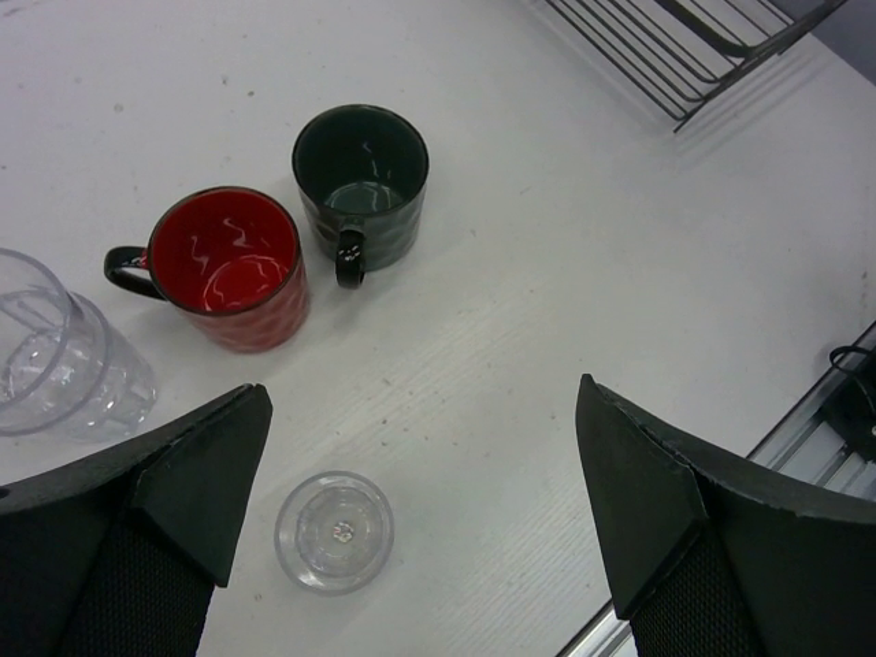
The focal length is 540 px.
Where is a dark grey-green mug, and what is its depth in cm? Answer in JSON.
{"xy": [360, 160], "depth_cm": 39.3}
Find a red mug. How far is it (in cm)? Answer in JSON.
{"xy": [223, 259], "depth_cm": 37.7}
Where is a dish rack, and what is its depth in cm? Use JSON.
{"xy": [682, 51], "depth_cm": 53.5}
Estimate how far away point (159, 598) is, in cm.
9.3
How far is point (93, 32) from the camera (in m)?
0.464
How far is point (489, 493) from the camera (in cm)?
37.1
